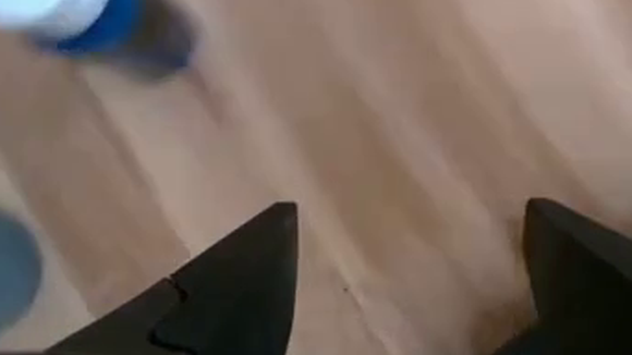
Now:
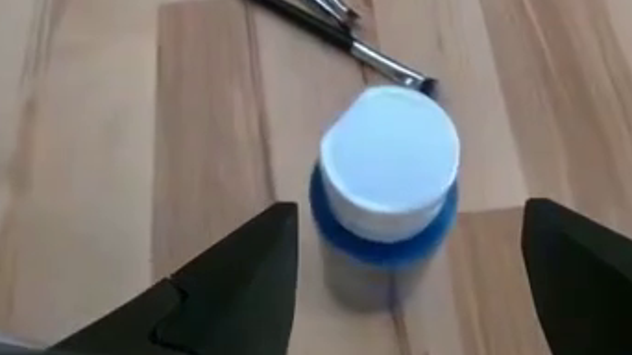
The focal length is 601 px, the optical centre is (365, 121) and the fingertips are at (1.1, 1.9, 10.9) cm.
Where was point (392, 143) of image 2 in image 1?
out of view
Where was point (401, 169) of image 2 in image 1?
out of view
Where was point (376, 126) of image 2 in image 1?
out of view
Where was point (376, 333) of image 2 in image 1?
[177, 91]
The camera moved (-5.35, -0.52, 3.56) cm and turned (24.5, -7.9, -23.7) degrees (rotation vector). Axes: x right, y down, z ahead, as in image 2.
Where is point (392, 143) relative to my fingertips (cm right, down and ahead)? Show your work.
Same point in image 1: out of view, so can't triangulate
Estimated depth ≈ 11.2 cm
Right of the camera = (x - centre x) * depth / focal length = (392 - 365) * 11.2 / 601 = 0.5 cm
Down from the camera = (y - centre y) * depth / focal length = (143 - 121) * 11.2 / 601 = 0.4 cm
From the fingertips = (right, down, depth) - fingertips = (0.5, 0.4, 11.2) - (1.1, 1.9, 10.9) = (-0.6, -1.5, 0.3) cm
Between the fingers? maybe
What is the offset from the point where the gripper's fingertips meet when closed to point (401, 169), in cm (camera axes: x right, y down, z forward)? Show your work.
Same point in image 1: out of view, so can't triangulate
Estimated depth ≈ 11.0 cm
Right of the camera = (x - centre x) * depth / focal length = (401 - 365) * 11.0 / 601 = 0.7 cm
Down from the camera = (y - centre y) * depth / focal length = (169 - 121) * 11.0 / 601 = 0.9 cm
From the fingertips = (right, down, depth) - fingertips = (0.7, 0.9, 11.0) - (1.1, 1.9, 10.9) = (-0.4, -1.0, 0.1) cm
Between the fingers? yes
